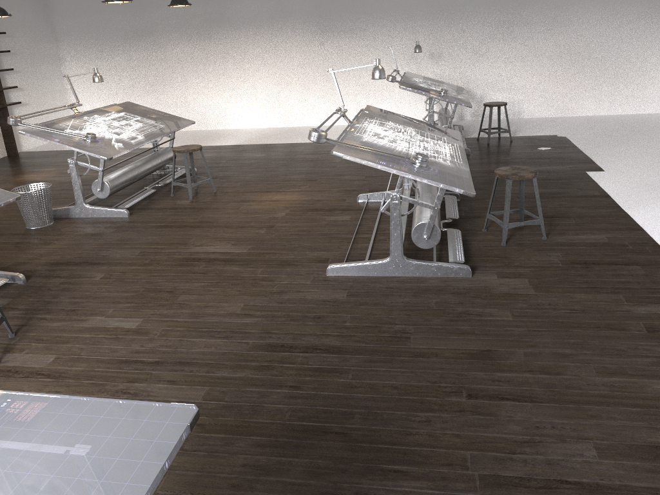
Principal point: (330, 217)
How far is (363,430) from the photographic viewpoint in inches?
95.4

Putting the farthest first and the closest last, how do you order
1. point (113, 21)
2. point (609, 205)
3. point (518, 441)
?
1. point (113, 21)
2. point (609, 205)
3. point (518, 441)

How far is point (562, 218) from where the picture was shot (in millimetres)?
4745

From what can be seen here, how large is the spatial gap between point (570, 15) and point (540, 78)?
1.01 m

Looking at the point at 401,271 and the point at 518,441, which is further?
the point at 401,271

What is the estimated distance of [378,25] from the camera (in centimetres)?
941

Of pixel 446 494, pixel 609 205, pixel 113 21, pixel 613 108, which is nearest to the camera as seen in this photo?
pixel 446 494

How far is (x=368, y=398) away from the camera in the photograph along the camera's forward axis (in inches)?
103

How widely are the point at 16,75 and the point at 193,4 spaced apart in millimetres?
3157

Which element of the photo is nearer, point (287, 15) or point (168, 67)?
point (287, 15)

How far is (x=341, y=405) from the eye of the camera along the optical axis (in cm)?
259

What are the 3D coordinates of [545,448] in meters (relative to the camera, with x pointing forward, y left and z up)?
(2.26, -0.85, -0.91)

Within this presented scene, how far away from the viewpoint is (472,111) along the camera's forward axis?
31.5 feet

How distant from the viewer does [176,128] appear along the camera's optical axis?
667 cm

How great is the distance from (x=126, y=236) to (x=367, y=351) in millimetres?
2888

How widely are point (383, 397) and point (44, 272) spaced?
3011 mm

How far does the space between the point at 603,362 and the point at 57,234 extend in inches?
180

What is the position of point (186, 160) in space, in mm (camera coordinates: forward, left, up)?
(5974, 1501, 595)

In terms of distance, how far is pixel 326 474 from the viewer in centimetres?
220

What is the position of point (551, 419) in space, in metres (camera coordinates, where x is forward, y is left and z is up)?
(2.41, -0.94, -0.85)

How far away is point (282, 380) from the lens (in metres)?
2.80

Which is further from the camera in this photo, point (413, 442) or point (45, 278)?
point (45, 278)

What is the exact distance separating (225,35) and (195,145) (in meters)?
4.45
